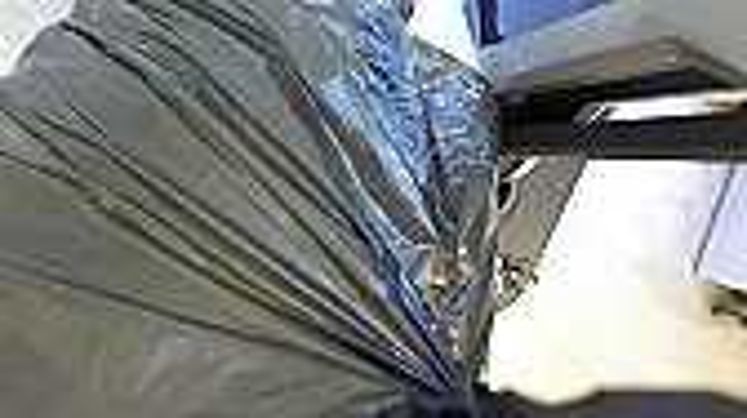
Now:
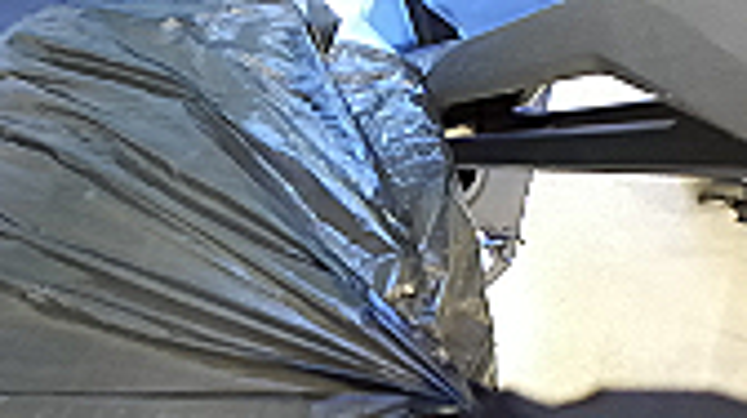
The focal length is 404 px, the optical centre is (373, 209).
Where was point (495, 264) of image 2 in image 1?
[506, 293]
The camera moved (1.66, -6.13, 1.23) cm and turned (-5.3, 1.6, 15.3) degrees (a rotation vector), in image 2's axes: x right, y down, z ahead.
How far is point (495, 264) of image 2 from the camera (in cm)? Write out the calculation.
In image 1: (506, 293)
Lens distortion: small
Without the rotation = (506, 293) rotated by (5.3, -1.6, -15.3) degrees = (505, 219)
Parallax in y = 219 - 264 = -45 px
Pixels from centre = 219 - 209 = 10 px
Depth = (focal length * move down - pixels from centre * move ahead) / parallax = (404 * (-6.13) - 10 * 1.23) / (-45) = (-2476.52 - 12.3) / (-45) = -2488.82 / (-45) = 55.3 cm
